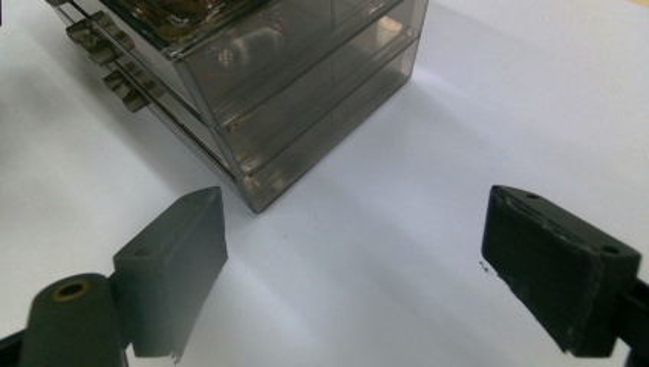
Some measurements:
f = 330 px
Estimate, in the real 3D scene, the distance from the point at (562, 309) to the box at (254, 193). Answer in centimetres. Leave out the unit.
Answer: 12.4
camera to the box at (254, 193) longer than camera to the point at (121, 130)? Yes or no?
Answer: No
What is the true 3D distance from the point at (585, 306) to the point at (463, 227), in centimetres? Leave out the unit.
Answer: 10.2
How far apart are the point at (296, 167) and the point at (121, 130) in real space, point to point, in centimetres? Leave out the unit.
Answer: 12.4
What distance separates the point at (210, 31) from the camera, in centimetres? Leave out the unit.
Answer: 9.3
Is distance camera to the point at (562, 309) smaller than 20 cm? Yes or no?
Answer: Yes
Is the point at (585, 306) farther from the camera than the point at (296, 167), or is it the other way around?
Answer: point at (296, 167)
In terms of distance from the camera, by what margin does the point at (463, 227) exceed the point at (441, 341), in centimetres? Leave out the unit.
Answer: 2.4
